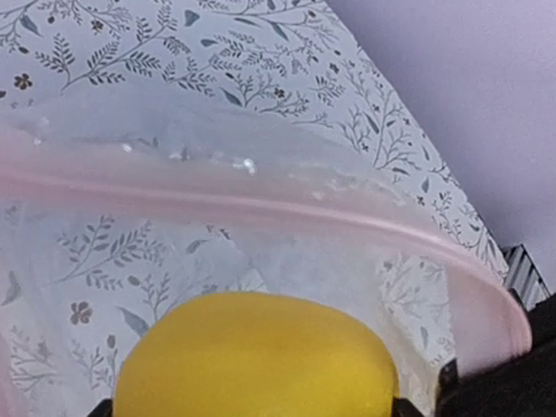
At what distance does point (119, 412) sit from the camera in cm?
8.1

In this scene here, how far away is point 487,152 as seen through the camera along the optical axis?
2.170ft

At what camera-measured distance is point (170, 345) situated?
8.4cm

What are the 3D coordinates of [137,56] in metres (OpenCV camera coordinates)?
(-0.137, -0.148, 0.415)

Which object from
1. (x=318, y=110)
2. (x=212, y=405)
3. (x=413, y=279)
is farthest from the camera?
(x=318, y=110)

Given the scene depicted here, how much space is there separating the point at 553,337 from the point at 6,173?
1.115 ft

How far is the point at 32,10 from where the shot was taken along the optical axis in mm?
366

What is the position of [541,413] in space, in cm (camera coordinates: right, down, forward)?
(5.6, 4.3, 7.9)

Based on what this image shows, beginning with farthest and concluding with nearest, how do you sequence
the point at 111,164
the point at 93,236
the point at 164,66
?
the point at 164,66
the point at 111,164
the point at 93,236

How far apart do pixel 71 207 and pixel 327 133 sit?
308 millimetres

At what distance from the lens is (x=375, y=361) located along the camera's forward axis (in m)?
0.093

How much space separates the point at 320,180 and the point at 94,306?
0.265 m

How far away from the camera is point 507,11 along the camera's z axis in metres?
0.554

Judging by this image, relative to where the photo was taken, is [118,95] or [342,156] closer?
[118,95]

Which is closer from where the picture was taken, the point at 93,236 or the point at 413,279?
the point at 93,236

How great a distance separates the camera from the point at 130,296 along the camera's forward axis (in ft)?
1.032

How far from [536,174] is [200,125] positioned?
0.513 meters

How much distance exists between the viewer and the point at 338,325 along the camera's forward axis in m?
0.096

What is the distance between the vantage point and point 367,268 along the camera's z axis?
458mm

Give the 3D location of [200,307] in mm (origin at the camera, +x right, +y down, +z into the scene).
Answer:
(-16, 21, 95)

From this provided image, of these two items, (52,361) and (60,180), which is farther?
(60,180)

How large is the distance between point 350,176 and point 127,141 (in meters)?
0.249

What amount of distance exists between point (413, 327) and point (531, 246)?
0.346m
